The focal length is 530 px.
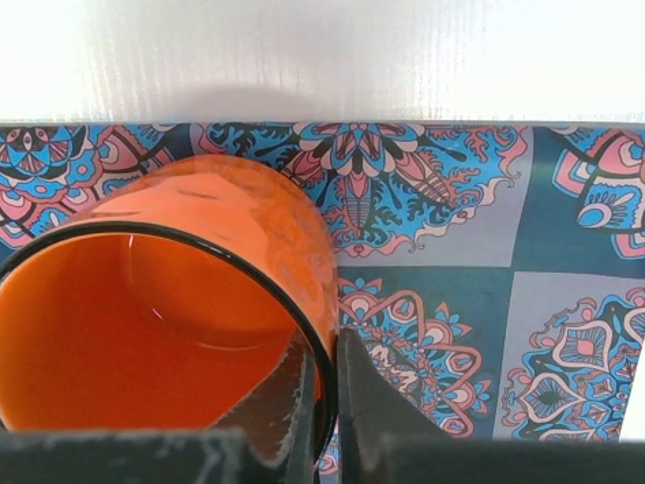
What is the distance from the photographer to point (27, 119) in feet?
0.624

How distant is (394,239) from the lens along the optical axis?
0.647 feet

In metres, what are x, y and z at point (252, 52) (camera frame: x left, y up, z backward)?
(0.022, 0.061, -0.176)

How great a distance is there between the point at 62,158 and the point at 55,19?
4.5 centimetres

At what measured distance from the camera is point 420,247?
19.7cm

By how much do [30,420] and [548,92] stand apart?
7.18 inches

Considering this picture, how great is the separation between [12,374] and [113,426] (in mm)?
34

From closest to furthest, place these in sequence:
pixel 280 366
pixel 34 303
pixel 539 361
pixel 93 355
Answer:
pixel 280 366
pixel 34 303
pixel 93 355
pixel 539 361

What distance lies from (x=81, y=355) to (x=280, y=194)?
0.251 feet

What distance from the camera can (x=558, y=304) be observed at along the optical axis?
20.1 cm

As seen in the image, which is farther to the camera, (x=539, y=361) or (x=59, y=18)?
(x=539, y=361)

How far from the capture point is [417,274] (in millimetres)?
201

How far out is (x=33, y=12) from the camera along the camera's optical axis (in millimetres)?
177

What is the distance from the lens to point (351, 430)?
3.02 inches

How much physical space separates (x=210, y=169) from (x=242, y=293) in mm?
55

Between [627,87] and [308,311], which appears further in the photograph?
[627,87]

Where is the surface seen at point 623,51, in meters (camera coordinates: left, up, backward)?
(-0.095, 0.060, -0.167)

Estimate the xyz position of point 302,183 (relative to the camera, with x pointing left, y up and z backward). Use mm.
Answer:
(7, 21, -191)

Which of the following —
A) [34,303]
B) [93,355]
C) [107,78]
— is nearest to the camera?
[34,303]

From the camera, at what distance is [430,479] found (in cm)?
3.1

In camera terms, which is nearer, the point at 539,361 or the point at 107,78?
the point at 107,78

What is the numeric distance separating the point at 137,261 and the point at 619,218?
170 millimetres

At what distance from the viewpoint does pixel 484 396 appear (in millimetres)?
219
